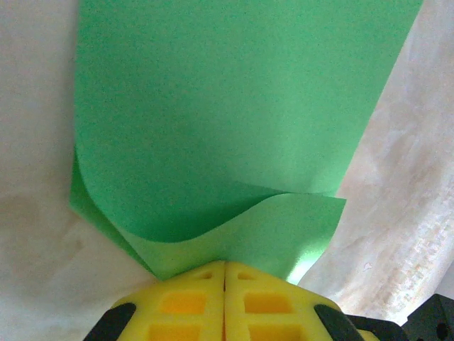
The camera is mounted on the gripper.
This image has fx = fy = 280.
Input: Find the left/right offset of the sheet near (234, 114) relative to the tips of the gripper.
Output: 0.2 centimetres right
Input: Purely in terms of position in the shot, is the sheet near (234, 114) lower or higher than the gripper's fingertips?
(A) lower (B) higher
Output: B
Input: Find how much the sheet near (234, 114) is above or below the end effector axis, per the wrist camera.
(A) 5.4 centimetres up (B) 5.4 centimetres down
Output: A
